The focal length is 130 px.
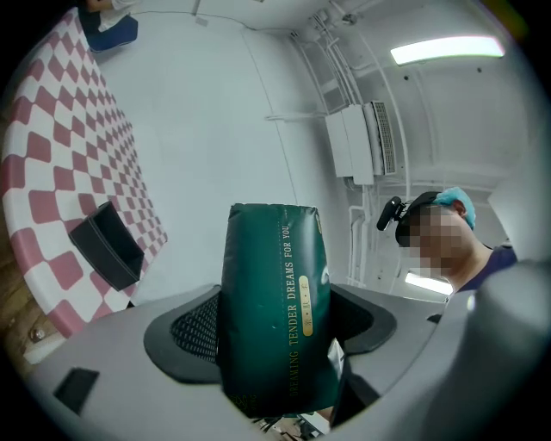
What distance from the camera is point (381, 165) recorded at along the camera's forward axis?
3.957 feet

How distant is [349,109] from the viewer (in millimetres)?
1140

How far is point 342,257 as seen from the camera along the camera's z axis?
246.5 centimetres

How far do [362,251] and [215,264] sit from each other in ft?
6.397

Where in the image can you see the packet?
(276,309)

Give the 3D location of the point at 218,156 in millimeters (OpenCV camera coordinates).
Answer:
(-496, -568, 1017)

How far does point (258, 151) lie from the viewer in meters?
1.221

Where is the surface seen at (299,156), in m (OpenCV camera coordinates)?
(0.307, -0.816, 1.523)

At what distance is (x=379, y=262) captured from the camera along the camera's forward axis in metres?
2.364

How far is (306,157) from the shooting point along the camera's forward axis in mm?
1596

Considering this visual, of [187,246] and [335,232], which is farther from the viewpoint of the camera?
[335,232]

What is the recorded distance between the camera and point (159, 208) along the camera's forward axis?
32.26 inches

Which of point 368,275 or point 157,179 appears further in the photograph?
point 368,275

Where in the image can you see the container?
[107, 245]

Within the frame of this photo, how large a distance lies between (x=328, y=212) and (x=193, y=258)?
1912 mm

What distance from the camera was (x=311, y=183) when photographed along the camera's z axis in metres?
1.690

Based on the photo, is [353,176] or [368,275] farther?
[368,275]

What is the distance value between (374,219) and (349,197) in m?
0.586

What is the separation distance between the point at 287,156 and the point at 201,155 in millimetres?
918
